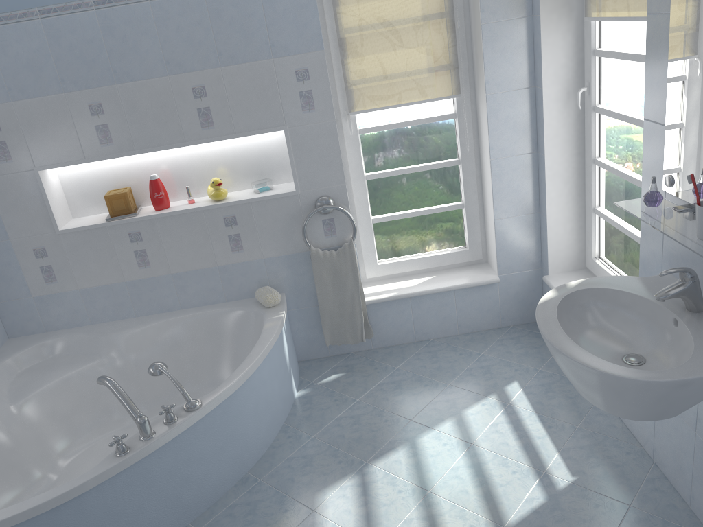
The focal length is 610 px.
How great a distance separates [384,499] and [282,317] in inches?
41.4

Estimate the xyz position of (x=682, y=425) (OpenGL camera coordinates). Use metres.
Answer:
(1.17, -0.57, -2.15)

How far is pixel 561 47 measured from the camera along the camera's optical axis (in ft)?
9.47

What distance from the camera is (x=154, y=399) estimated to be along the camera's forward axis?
321 cm

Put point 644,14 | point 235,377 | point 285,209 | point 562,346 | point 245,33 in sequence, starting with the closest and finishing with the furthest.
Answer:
point 562,346 → point 644,14 → point 235,377 → point 245,33 → point 285,209

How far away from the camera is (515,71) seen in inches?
119

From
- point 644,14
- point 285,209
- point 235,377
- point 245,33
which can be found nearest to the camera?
point 644,14

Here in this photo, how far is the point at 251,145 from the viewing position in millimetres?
3252

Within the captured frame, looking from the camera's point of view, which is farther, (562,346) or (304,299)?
(304,299)

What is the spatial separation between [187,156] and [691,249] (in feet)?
8.13

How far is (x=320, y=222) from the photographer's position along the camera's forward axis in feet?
10.6

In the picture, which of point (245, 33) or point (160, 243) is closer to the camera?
point (245, 33)

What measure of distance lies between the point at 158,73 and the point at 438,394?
2.07 m

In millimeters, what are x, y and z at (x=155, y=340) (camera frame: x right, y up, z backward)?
(-1045, -412, -3247)

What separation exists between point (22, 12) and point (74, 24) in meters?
0.23

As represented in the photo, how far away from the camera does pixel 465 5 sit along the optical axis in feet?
10.1

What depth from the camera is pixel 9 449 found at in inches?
108

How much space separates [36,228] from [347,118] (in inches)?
67.3

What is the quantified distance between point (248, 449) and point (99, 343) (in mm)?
1090

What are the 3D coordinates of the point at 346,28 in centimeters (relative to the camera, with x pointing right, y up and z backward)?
(-3, 118, -305)

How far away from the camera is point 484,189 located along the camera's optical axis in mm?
3391

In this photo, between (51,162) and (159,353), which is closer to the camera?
(51,162)

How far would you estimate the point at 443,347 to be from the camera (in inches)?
136
